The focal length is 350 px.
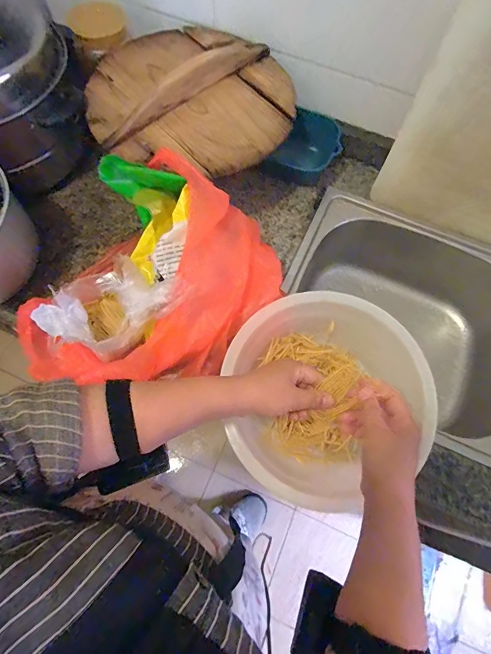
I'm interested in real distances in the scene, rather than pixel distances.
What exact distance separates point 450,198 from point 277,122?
0.33m

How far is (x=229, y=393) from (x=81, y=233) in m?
0.47

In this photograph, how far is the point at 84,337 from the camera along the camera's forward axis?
443mm

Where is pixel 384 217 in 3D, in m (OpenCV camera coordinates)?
(0.269, -0.212, 0.683)

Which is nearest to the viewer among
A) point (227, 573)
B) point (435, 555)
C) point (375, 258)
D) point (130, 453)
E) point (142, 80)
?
point (130, 453)

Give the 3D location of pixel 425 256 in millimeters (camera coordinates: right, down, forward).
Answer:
(392, -153, 768)

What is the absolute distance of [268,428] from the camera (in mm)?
530

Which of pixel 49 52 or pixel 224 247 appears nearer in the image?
pixel 224 247

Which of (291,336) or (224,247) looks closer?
(224,247)

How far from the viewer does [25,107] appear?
0.54 metres

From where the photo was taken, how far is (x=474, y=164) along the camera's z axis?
0.58 metres

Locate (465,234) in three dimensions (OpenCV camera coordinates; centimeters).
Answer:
(41.1, -17.3, 66.0)

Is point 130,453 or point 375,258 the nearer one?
point 130,453

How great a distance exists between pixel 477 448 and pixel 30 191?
88.2cm

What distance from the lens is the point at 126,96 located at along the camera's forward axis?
1.893ft

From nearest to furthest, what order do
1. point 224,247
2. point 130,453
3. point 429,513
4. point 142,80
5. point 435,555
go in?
point 130,453 < point 224,247 < point 429,513 < point 142,80 < point 435,555

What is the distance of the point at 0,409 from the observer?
0.27 metres

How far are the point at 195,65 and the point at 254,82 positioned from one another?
101 millimetres

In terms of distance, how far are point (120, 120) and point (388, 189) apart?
1.561 ft

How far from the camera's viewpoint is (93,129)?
542mm

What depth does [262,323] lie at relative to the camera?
48.4 cm

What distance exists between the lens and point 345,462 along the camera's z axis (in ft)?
1.64

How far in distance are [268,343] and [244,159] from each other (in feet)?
0.93
